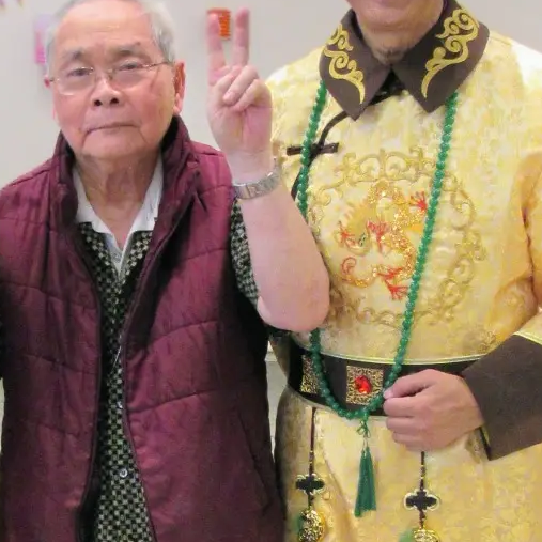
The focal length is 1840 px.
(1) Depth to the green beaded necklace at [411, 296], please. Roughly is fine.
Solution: Approximately 91 in.
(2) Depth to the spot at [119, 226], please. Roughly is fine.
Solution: Approximately 92 in.
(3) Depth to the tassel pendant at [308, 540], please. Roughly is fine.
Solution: Approximately 95 in.
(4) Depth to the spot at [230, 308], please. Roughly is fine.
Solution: Approximately 91 in.
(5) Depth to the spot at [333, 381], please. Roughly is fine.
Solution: Approximately 94 in.
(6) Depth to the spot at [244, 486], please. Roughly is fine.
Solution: Approximately 92 in.
